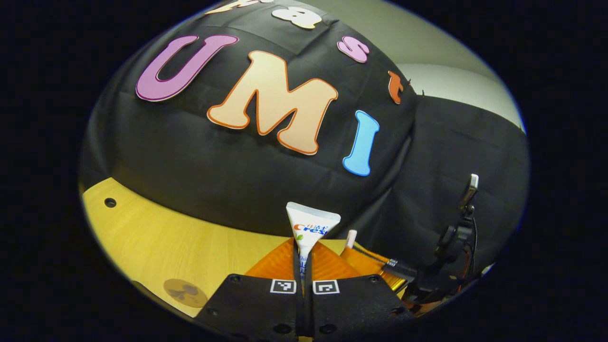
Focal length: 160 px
**Question:** If you stretched a string from point (325, 238) straight to point (321, 61), how long would it be? Measure in cm.
**Answer:** 84.1

**Question:** Find the distance between point (314, 86) and the camera. Measure in cm.
**Answer:** 43.2

**Question:** What is the distance between point (314, 86) and point (328, 121), measured point to point? Measure in cm.
**Answer:** 15.3

**Question:** When you look at this picture and think about how far things are from the camera, which would you say is nearer, point (325, 238) or point (321, 61)?
**Answer:** point (321, 61)

**Question:** Of the two, point (368, 133) and point (283, 281), which one is farther back?
**Answer:** point (368, 133)

